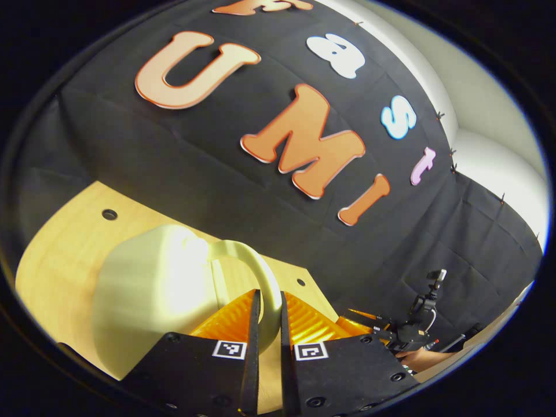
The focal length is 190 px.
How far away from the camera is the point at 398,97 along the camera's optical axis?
0.544 meters

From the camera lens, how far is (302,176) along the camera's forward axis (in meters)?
0.675

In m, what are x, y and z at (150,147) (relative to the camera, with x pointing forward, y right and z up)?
(0.479, -0.421, 0.232)

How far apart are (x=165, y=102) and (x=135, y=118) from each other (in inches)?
4.94

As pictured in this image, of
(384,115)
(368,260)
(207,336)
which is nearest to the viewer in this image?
(207,336)

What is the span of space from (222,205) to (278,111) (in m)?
0.436

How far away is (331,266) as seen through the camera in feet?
3.239

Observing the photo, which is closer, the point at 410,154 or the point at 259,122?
the point at 259,122

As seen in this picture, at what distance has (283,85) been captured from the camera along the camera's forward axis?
1.518ft

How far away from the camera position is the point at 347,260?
95.6cm

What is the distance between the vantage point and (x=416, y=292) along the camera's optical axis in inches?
30.06

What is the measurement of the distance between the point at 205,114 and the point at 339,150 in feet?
1.605

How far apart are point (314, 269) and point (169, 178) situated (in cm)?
92.1

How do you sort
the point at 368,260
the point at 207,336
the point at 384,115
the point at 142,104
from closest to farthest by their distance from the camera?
1. the point at 207,336
2. the point at 142,104
3. the point at 384,115
4. the point at 368,260

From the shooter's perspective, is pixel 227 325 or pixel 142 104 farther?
pixel 142 104

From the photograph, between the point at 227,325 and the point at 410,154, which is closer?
the point at 227,325

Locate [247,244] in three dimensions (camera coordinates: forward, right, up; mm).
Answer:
(855, -144, -192)

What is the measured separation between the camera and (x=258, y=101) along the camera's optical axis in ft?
1.579

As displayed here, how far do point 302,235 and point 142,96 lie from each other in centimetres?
94.1

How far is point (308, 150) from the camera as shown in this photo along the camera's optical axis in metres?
0.616

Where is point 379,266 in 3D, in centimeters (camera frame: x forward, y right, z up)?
(88.3, 57.5, -36.6)

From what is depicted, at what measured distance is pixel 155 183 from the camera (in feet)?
1.861

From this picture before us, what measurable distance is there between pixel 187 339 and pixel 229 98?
0.605 metres
